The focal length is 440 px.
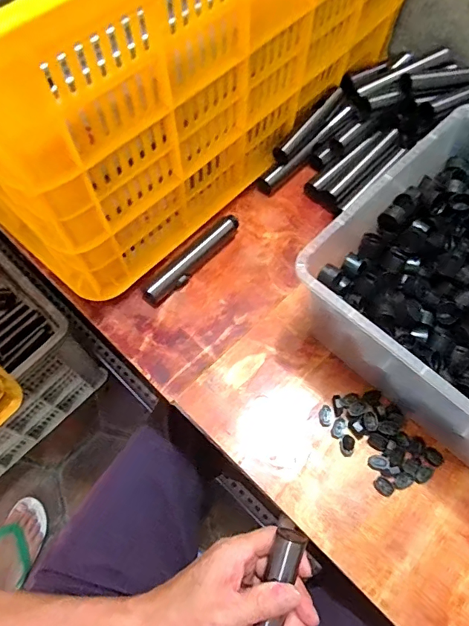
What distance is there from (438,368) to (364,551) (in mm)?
200

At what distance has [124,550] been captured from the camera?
1.834ft

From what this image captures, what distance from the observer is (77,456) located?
1.097 m

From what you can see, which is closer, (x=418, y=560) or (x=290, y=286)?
(x=418, y=560)

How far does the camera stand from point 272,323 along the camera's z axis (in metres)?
0.534

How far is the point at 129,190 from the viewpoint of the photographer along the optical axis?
1.523ft

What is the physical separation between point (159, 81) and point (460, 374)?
1.282ft

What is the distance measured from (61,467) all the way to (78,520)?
57.9cm

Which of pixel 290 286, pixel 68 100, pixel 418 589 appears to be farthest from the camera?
pixel 290 286

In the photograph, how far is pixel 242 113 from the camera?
1.668 feet

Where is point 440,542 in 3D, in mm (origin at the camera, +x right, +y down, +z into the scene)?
(209, 233, 415)

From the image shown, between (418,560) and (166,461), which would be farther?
(166,461)

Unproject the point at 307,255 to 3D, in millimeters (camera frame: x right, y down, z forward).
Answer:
(67, -51, 407)

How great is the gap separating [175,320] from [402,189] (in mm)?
296

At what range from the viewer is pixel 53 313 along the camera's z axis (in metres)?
0.922

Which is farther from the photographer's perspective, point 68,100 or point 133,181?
point 133,181

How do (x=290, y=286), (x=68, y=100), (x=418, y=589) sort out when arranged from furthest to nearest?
(x=290, y=286), (x=418, y=589), (x=68, y=100)

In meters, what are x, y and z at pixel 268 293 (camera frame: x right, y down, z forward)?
(0.043, -0.023, 0.555)

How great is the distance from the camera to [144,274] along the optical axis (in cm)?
55.3

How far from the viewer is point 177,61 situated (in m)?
0.397

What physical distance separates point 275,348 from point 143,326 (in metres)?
0.160

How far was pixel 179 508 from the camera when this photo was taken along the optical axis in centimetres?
59.9

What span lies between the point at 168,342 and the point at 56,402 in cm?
67.2
